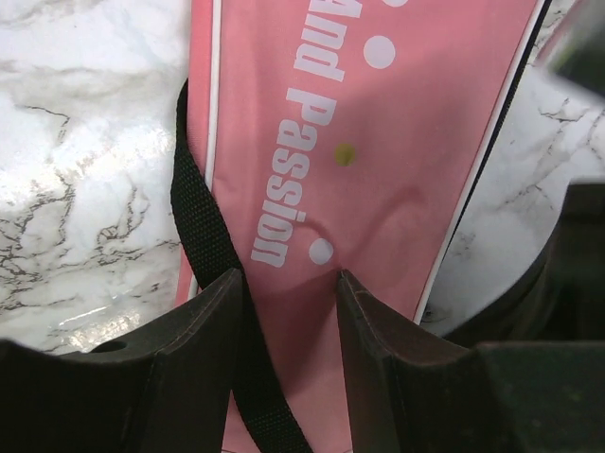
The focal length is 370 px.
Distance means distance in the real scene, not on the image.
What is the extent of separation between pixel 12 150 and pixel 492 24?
192 mm

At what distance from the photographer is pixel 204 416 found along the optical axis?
3.41 inches

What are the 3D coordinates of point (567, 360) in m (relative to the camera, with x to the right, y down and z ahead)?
(0.024, 0.012, 0.032)

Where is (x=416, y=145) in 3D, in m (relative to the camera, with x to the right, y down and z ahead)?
(0.046, -0.033, 0.151)

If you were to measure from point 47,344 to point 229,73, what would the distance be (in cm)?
13.3

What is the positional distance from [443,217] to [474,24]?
7.7 cm

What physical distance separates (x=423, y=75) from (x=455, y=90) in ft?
0.05

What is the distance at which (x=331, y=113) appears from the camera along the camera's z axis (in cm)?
14.4

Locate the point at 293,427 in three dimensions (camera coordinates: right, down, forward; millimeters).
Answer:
(-4, 87, 158)

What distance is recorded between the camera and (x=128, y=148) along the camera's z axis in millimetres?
150

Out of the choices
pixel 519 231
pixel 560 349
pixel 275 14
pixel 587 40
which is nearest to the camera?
pixel 560 349

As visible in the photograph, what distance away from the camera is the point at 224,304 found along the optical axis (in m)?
0.11

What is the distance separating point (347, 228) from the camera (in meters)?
0.15

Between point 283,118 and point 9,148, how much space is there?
0.10 meters

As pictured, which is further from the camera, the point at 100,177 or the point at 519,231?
the point at 519,231

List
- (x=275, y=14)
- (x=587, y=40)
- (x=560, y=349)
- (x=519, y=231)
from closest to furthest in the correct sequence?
1. (x=560, y=349)
2. (x=587, y=40)
3. (x=275, y=14)
4. (x=519, y=231)

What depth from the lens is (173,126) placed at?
15.3 cm

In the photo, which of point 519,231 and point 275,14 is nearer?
point 275,14

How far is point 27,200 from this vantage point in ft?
0.47

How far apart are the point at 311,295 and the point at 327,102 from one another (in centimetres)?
7.7

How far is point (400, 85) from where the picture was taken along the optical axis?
0.14m

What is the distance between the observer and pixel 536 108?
0.19m

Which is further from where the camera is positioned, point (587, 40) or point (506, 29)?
point (506, 29)
